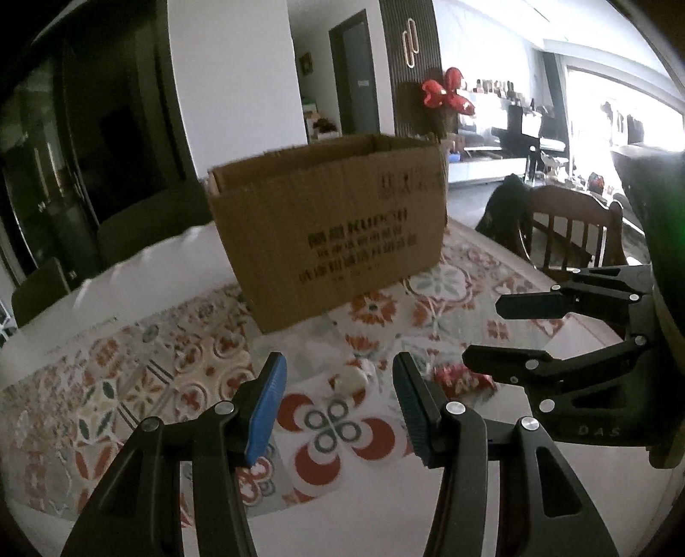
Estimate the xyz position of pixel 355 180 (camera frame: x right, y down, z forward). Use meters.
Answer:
(0.013, -0.091, 0.203)

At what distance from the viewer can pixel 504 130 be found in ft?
8.108

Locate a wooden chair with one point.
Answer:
(570,232)

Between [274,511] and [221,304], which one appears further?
[221,304]

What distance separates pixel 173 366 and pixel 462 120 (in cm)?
309.5

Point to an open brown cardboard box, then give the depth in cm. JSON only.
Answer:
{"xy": [334, 223], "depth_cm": 22.0}

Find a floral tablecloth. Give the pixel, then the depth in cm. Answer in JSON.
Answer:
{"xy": [129, 386], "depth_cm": 21.8}

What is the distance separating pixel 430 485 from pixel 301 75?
15.701ft

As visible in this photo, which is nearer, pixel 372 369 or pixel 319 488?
pixel 319 488

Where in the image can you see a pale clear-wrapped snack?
(351, 379)

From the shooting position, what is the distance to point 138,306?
1.098 ft

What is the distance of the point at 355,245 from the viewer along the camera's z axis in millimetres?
243

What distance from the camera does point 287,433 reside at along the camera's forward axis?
0.592ft

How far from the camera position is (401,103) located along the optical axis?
6.409 ft

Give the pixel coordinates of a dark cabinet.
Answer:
(64, 172)

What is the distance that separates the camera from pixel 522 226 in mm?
414

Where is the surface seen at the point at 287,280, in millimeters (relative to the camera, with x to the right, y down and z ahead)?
(-47, -9, 234)

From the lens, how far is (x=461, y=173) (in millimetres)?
2188

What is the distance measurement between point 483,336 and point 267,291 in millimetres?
210

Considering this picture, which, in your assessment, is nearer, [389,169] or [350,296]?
[389,169]

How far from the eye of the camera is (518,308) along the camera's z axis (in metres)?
0.152

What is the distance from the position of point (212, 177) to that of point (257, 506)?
31.3 cm
